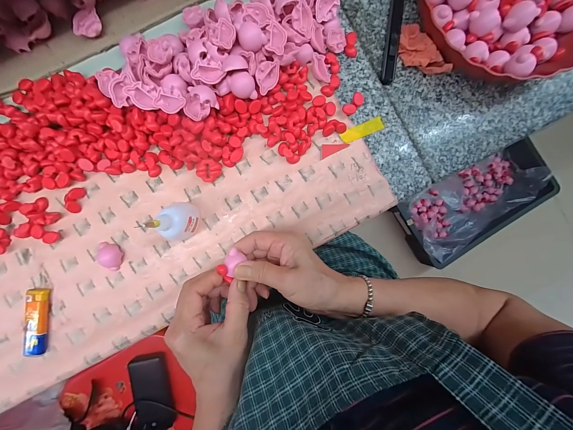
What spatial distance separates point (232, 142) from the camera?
1.009ft

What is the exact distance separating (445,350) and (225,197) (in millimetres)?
268

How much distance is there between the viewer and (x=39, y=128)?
11.38 inches

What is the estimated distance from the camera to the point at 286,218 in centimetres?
32.0

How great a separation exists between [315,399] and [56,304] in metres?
0.333

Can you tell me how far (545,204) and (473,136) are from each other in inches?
42.06

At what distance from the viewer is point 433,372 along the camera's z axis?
0.169 metres

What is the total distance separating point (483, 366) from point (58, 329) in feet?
1.440

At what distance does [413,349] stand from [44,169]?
43.8 cm

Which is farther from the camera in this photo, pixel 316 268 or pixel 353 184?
pixel 353 184

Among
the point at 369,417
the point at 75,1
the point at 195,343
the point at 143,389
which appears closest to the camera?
the point at 369,417

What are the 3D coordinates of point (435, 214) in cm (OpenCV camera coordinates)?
(63.7, -0.2, 105.3)

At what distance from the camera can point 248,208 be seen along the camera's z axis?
318mm

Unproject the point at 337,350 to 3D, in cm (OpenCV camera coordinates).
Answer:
(4.0, 10.7, 19.4)

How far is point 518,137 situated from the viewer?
0.349m

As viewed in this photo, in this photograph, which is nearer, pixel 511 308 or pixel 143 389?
pixel 511 308

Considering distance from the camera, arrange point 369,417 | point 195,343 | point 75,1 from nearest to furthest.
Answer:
point 369,417
point 195,343
point 75,1

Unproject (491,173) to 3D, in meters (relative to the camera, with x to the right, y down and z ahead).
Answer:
(0.917, -0.185, 1.099)

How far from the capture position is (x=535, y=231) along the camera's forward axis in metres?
1.055

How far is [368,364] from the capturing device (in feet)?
0.590

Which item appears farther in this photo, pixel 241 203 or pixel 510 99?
pixel 510 99

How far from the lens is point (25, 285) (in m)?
0.304

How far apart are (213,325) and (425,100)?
39.3 cm
